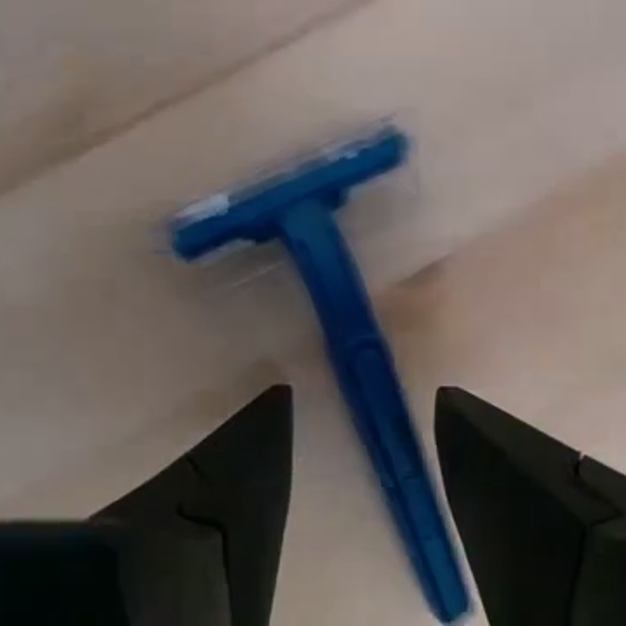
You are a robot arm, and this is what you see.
Before approaching the dark blue razor, the arm must first move 1.6 centimetres to the left and 4.0 centimetres up.
